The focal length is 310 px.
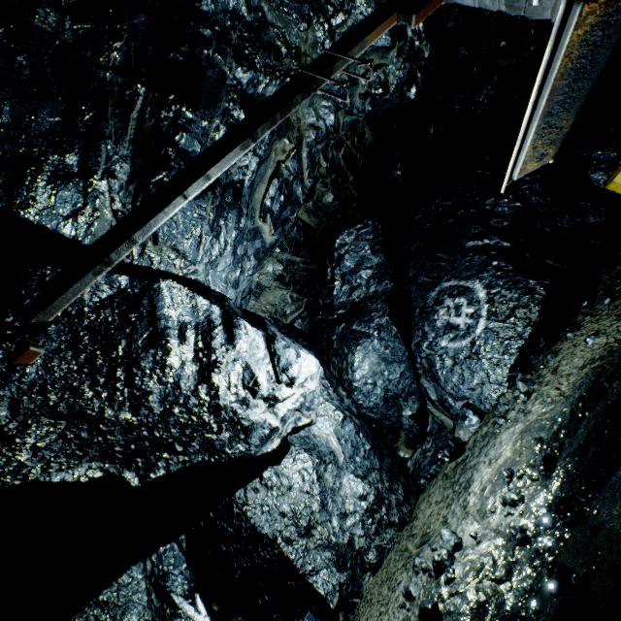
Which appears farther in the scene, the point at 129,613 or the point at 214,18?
the point at 129,613

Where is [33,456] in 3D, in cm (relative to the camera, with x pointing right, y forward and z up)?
(-195, 219, -103)

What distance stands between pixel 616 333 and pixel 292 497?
241 inches

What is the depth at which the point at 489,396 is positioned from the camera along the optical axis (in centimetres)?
720

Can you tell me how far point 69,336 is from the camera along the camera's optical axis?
7.86 feet

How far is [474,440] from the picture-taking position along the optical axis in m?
6.50

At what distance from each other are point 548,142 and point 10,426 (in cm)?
427

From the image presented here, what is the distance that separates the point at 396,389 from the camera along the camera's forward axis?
8.42 meters

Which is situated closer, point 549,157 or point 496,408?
point 549,157

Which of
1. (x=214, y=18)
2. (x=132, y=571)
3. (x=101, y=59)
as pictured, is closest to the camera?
(x=101, y=59)

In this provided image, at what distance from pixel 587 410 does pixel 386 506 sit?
14.3 ft

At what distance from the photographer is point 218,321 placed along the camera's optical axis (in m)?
3.83

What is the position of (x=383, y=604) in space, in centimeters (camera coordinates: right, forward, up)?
(105, 445, -422)

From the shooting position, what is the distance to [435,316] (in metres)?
8.58

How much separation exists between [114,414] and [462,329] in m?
7.67

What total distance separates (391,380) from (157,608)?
6422 millimetres

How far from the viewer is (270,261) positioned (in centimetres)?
771

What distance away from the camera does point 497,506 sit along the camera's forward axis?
14.0 feet

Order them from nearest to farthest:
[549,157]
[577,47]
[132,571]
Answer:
[577,47] → [549,157] → [132,571]

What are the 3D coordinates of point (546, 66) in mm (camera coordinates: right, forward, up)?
(1206, 1585, 1246)

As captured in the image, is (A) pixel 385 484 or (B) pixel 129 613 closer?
(B) pixel 129 613

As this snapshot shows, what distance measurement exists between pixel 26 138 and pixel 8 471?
272 cm

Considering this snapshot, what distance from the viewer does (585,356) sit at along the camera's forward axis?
16.6 ft
